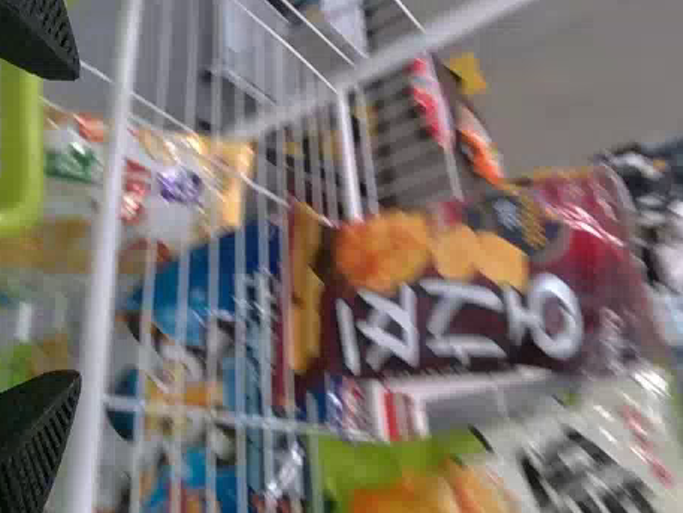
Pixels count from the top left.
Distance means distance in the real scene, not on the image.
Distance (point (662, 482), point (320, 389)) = 19.5cm
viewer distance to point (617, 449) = 33.7cm
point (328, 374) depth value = 37.5cm
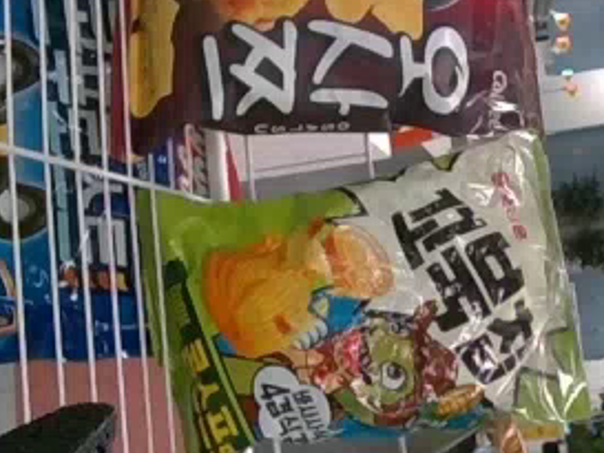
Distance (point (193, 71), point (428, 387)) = 20.3cm
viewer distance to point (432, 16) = 48.0cm
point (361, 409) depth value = 44.9cm
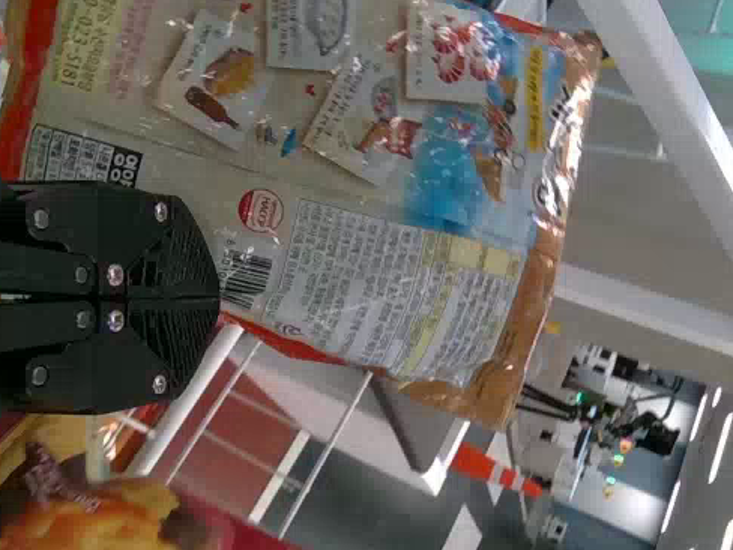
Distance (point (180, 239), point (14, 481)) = 15.7cm
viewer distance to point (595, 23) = 18.3cm
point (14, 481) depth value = 23.8cm
